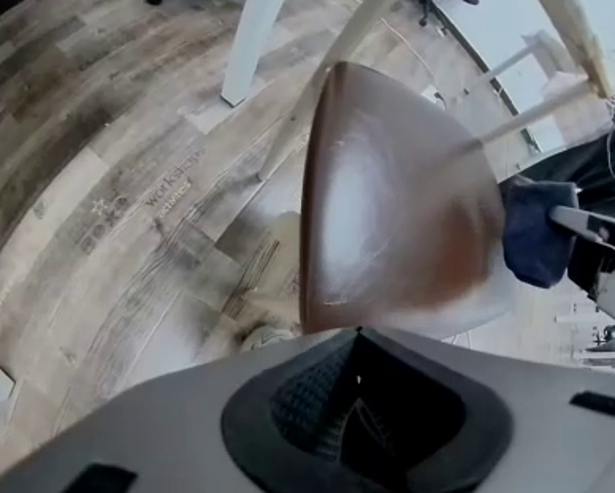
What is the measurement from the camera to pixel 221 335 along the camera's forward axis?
1.746 ft

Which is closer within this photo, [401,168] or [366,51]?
[401,168]

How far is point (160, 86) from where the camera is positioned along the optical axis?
53.5cm

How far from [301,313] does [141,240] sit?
1.556ft

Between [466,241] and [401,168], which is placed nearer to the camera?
[401,168]

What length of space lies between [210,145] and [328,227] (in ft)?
1.715

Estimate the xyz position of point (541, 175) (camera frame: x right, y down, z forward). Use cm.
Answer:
(100.1, -29.0, 70.5)

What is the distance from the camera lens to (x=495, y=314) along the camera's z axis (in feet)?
0.931

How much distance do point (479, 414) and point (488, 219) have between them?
1.250 ft

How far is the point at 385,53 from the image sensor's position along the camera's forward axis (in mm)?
973

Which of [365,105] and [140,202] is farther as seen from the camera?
[140,202]

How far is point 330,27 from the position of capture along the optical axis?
83.1 cm

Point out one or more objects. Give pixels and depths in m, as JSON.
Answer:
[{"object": "cloth", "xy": [539, 233], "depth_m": 0.224}, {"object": "seat", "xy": [385, 206], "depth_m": 0.228}]

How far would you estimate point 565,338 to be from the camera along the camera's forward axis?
150.0 centimetres

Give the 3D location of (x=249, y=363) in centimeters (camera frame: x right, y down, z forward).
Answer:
(-2.2, 4.3, 8.6)

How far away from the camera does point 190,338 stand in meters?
0.507

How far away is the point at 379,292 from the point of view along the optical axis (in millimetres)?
209

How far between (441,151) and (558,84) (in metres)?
0.856
